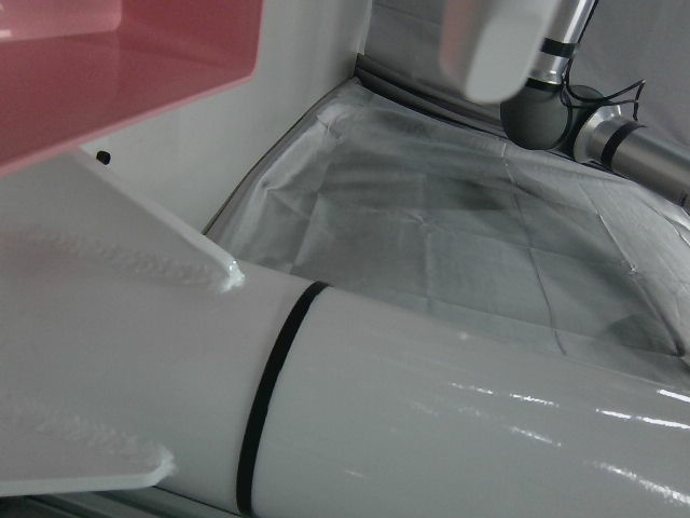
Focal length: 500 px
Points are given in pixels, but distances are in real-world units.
Query: How far are the point at [559, 329] and the point at [528, 186] from each other? Answer in a sentence.
Result: They're about 0.480 m apart.
Query: the depth at the point at [371, 213]? Tell me briefly.
Result: 0.820 m from the camera.
Query: From the camera, how far is the point at [559, 329]? Answer in a sentence.
Result: It's roughly 0.675 m from the lens.
Query: What's the distance to the point at [520, 307] from the camera position? Tell me briefly.
Result: 0.702 m.
Query: Looking at this photo, what's the depth of the point at [316, 274]? Tell me briefly.
Result: Roughly 0.656 m.
Query: is the point at [659, 340] more distant from the lens than the point at [528, 186]
Result: No.
